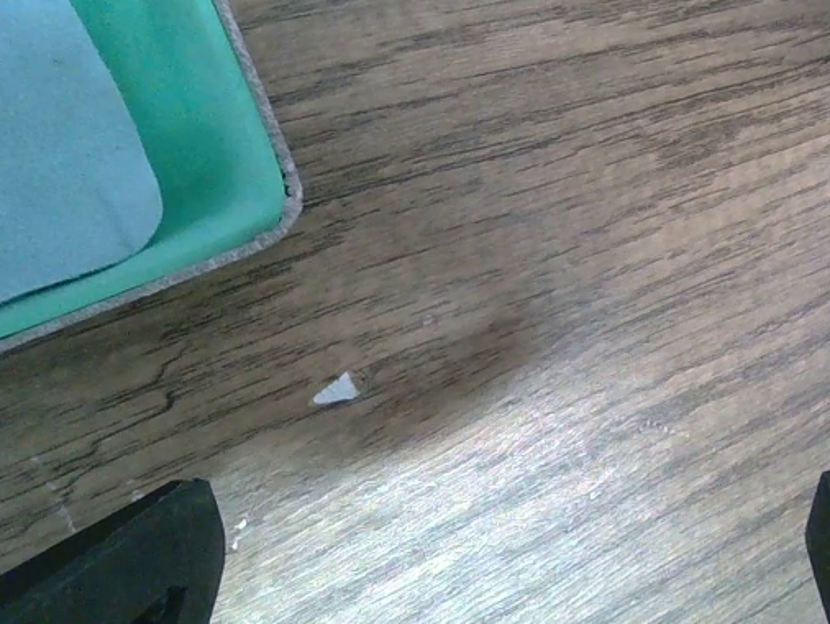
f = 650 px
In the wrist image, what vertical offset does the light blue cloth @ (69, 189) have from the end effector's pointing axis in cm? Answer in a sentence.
Shift 4.6 centimeters up to line up.
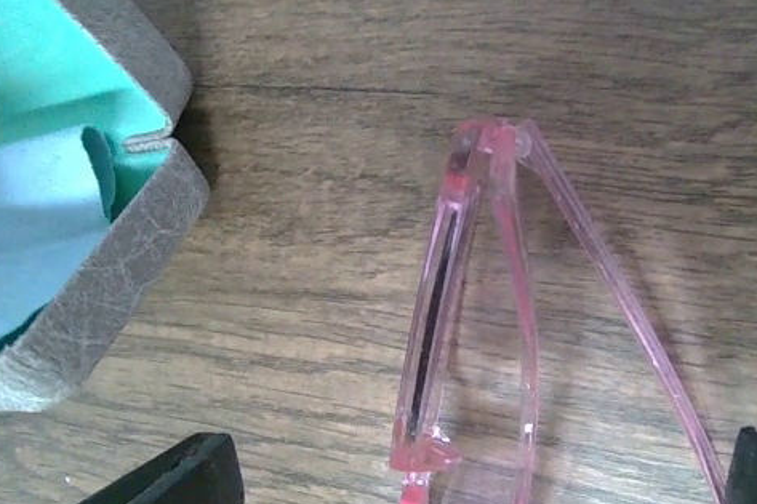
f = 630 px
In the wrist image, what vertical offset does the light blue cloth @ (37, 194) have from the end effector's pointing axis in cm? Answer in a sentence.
Shift 1.7 centimeters up to line up.
